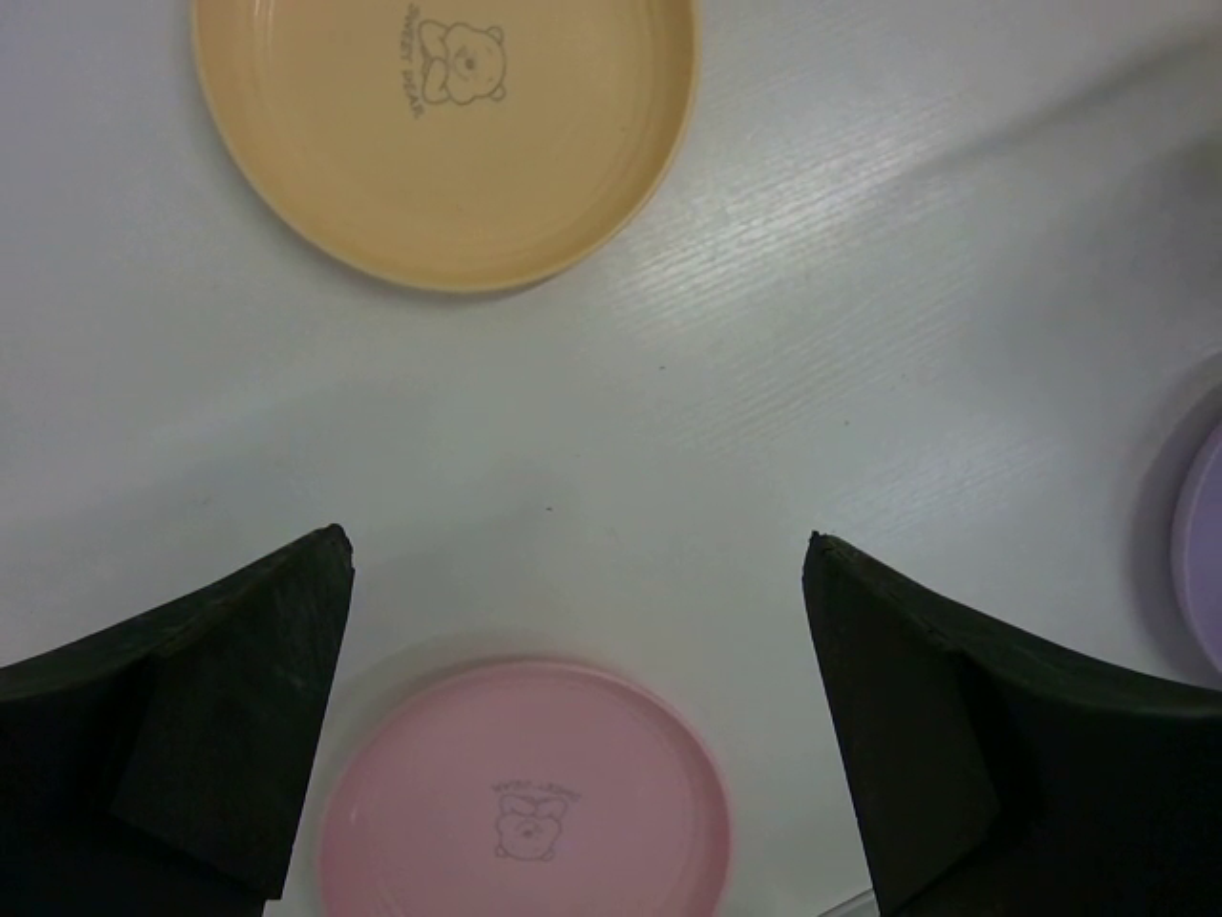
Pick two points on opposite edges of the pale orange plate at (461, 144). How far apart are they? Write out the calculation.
Physical size ≈ 18.3 cm
Edge pixels: (228, 146), (676, 146)
Apparent size = 676 - 228 = 448 px
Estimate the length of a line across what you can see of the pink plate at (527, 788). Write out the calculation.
Physical size ≈ 18.5 cm
Edge pixels: (338, 789), (722, 789)
Apparent size = 722 - 338 = 384 px
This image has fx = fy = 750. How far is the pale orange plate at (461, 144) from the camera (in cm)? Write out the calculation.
Distance from the camera = focal length · physical size / apparent size = 750 · 18.3 / 448 = 30.6 cm
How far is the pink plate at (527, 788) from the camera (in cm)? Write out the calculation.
Distance from the camera = focal length · physical size / apparent size = 750 · 18.5 / 384 = 36.1 cm
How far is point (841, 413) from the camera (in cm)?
36.3
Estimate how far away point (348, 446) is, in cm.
33.7
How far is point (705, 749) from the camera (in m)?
0.367
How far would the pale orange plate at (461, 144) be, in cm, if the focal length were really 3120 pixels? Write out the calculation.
Distance from the camera = focal length · physical size / apparent size = 3120 · 18.3 / 448 = 127.4 cm
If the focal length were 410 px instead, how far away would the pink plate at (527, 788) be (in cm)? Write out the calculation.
Distance from the camera = focal length · physical size / apparent size = 410 · 18.5 / 384 = 19.8 cm
